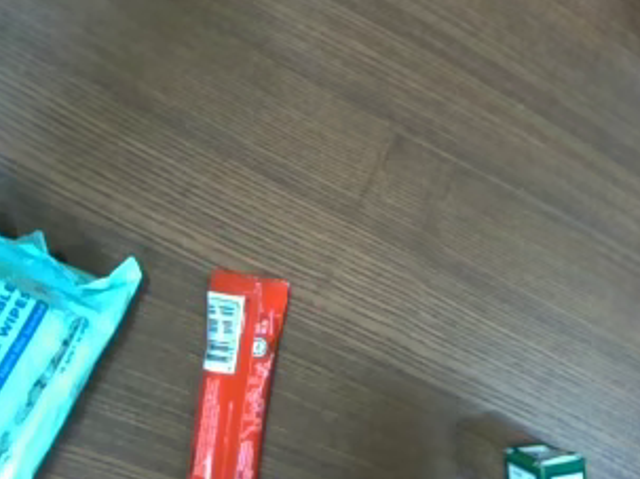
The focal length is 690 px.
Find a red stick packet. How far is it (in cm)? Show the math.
Pixel: (248, 300)
Edge pixels: (198, 417), (263, 424)
Size in pixels = √((263 - 198)² + (424 - 417)²) = 65 px
Physical size ≈ 2.8 cm
Distance = focal length × physical size / size in pixels = 690 × 2.8 / 65 = 29.7 cm
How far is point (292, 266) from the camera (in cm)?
31.3
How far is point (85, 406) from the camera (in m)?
0.28
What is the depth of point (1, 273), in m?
0.24
